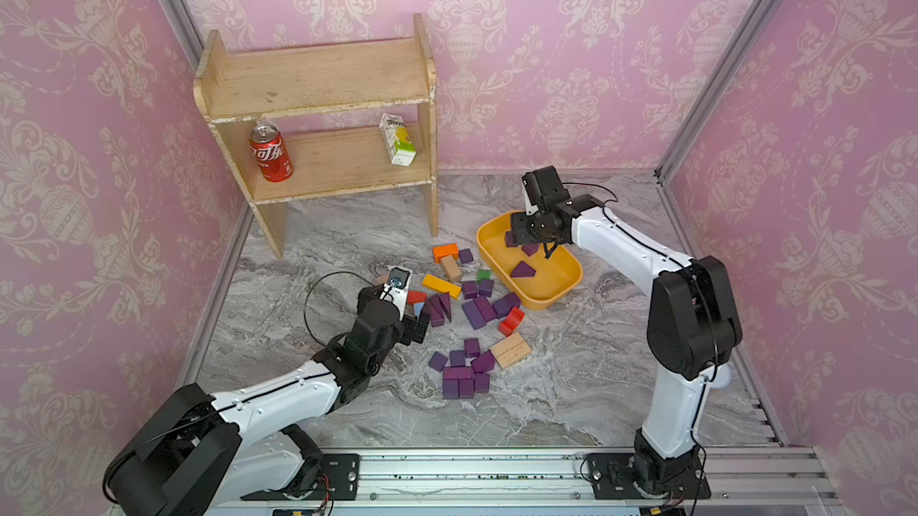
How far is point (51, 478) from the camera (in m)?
0.62
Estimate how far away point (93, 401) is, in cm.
69.3
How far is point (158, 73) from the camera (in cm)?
84.6
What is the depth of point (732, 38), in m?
0.94
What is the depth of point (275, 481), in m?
0.61
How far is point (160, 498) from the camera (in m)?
0.41
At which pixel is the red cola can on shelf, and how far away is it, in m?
(267, 147), 0.839 m
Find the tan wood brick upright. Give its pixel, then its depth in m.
(453, 273), 0.993 m
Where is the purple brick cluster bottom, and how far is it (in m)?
(465, 376), 0.856 m
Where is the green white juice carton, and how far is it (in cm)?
(397, 138), 92.4 cm
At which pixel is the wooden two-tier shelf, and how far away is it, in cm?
(327, 162), 95.9 cm
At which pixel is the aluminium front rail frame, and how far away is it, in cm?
(405, 499), 74.1 cm
